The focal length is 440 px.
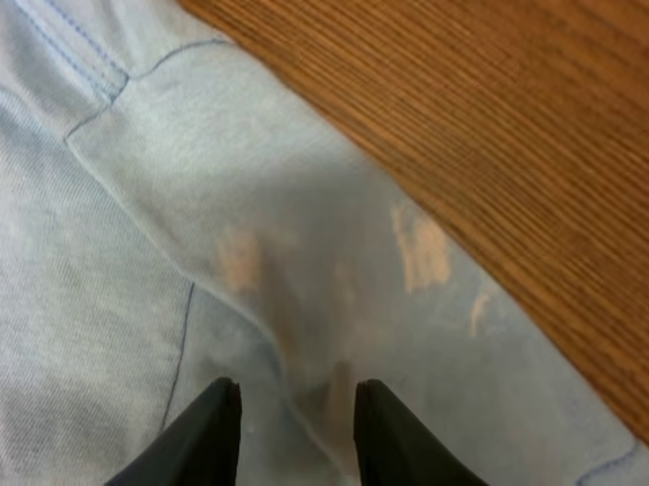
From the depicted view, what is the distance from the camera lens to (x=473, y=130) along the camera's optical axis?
0.434ft

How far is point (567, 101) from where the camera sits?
0.446ft

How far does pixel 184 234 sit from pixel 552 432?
117mm

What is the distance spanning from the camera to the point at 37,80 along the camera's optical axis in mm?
113

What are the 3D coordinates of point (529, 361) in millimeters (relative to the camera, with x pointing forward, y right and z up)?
(129, 58, -34)

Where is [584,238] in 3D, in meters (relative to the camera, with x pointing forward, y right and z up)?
(0.134, 0.077, 0.001)

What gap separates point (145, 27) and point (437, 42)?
0.084 meters

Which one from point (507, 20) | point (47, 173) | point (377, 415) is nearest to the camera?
point (377, 415)

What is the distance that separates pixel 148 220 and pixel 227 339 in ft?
0.127

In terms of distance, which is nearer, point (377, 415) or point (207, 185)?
point (377, 415)

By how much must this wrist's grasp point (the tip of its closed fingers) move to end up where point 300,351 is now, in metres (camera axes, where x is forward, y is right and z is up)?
(0.023, 0.000, 0.005)

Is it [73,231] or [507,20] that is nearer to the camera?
[73,231]

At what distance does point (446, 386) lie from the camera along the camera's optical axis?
0.126 meters

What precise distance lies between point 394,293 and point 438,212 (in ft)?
0.090

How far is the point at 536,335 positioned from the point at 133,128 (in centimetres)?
12.6

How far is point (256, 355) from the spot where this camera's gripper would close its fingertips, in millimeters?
26

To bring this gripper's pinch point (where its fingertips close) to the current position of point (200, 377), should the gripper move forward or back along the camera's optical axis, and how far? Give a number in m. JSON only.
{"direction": "forward", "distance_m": 0.021}

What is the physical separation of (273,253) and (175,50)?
0.060 m

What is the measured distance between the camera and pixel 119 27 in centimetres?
11.3

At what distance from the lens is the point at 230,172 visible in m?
0.117

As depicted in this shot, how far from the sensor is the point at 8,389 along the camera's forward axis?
108mm

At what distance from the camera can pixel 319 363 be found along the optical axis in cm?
11.9

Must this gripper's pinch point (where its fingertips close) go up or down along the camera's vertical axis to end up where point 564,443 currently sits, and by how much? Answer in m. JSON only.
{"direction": "down", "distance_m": 0.022}

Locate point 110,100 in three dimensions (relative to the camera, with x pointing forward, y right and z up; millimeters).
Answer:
(114, -58, 38)

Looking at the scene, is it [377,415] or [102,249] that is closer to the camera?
[377,415]

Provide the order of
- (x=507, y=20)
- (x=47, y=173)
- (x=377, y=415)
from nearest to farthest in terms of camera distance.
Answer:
(x=377, y=415), (x=47, y=173), (x=507, y=20)

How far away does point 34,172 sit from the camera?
11.2 centimetres
